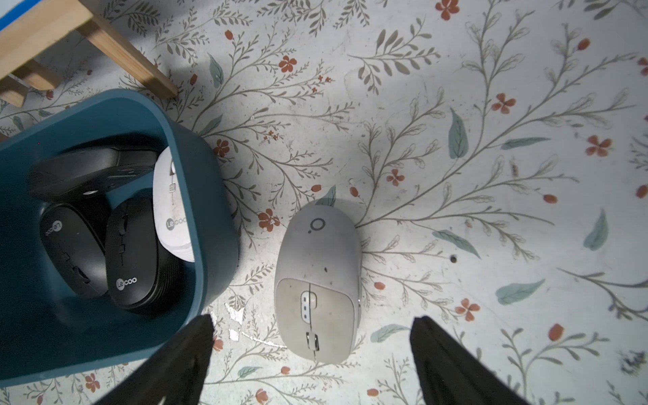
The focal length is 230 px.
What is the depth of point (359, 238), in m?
0.177
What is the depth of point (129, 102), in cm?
16.0
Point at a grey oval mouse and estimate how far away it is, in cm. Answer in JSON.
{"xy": [319, 280], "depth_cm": 14.9}
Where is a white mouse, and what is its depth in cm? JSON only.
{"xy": [171, 210], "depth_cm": 17.8}
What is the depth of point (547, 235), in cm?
15.7
